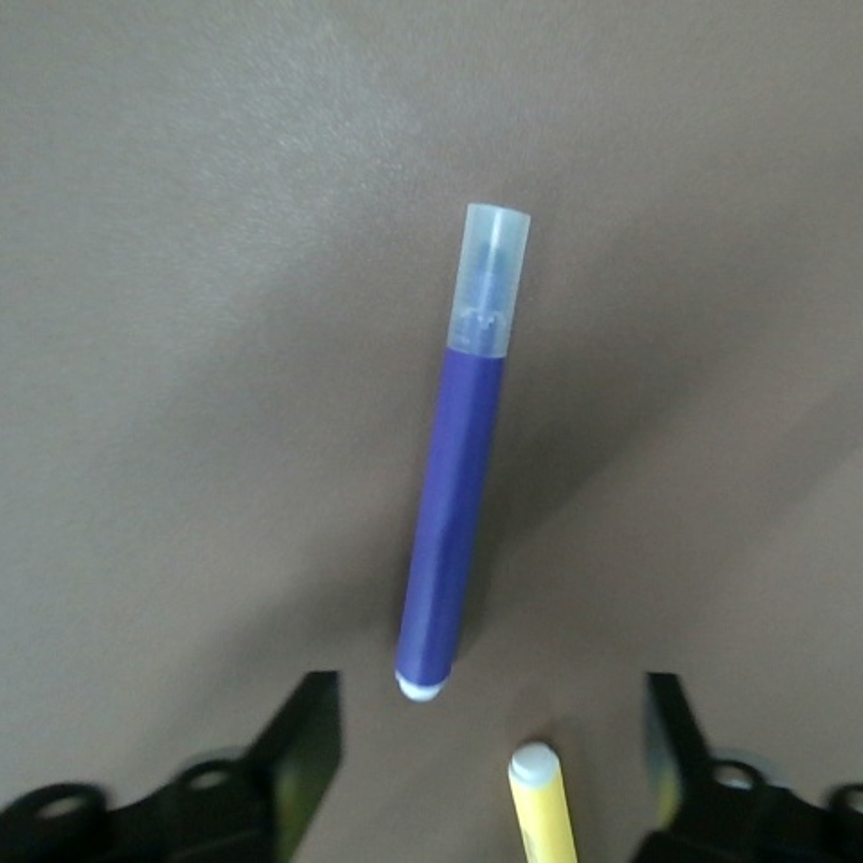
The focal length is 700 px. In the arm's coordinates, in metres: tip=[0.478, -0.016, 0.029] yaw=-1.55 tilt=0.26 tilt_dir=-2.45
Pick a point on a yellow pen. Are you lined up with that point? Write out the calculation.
Yellow pen: at (543, 809)
Where the gripper would land: (478, 619)
Offset right in the picture ≈ 0.017 m
Offset up in the picture ≈ -0.062 m
Picture right, in the arm's axes = (cos(yaw), sin(yaw)) = (cos(-1.55), sin(-1.55)) = (0.021, -1.000)
Picture up, in the arm's axes = (-sin(yaw), cos(yaw)) = (1.000, 0.021)
Move = offset right · picture right + offset up · picture up = 0.017 · (0.021, -1.000) + (-0.062) · (1.000, 0.021) = (-0.062, -0.018) m
Target = tip + move = (0.478, -0.016) + (-0.062, -0.018) = (0.416, -0.034) m
Length of the move = √((-0.062)² + (-0.018)²) = 0.065 m
Lined up (within 0.02 m)? 0.065 ≥ 0.02, so no
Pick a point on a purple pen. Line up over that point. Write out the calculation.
Purple pen: at (459, 486)
Where the gripper would land: (478, 619)
Offset right in the picture ≈ -0.003 m
Offset up in the picture ≈ 0.045 m
Picture right, in the arm's axes = (cos(yaw), sin(yaw)) = (cos(-1.55), sin(-1.55)) = (0.021, -1.000)
Picture up, in the arm's axes = (-sin(yaw), cos(yaw)) = (1.000, 0.021)
Move = offset right · picture right + offset up · picture up = -0.003 · (0.021, -1.000) + 0.045 · (1.000, 0.021) = (0.045, 0.004) m
Target = tip + move = (0.478, -0.016) + (0.045, 0.004) = (0.523, -0.012) m
Length of the move = √(0.045² + 0.004²) = 0.045 m
Lined up to begin with (within 0.02 m)? 0.045 ≥ 0.02, so no
